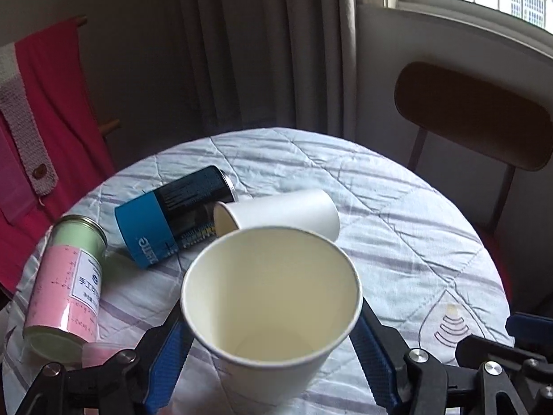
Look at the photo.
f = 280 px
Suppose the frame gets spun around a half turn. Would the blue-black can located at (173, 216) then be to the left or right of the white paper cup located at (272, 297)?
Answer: right
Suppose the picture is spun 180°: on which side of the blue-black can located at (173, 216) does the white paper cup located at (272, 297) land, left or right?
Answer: left
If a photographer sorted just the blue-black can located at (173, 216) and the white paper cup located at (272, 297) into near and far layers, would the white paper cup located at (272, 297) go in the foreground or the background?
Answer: the foreground
